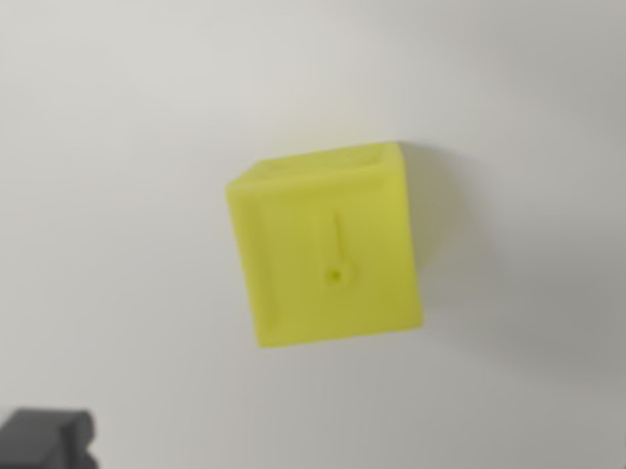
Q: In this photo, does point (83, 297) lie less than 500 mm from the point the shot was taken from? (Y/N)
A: Y
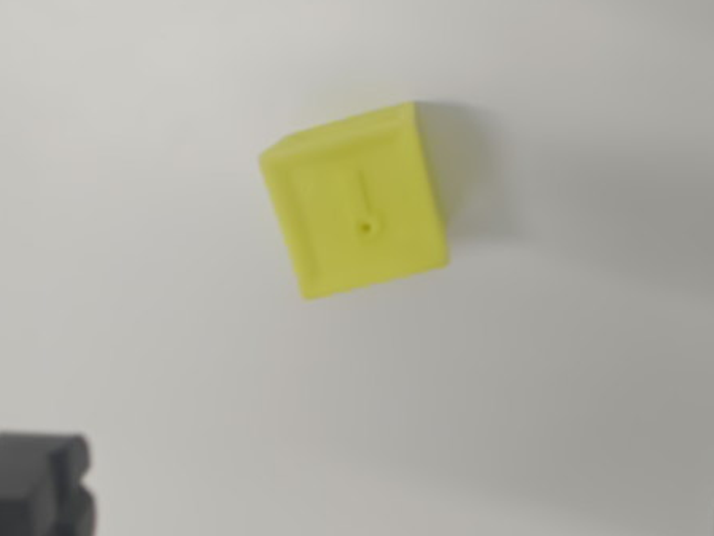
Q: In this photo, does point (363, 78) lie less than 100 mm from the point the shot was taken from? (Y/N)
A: N
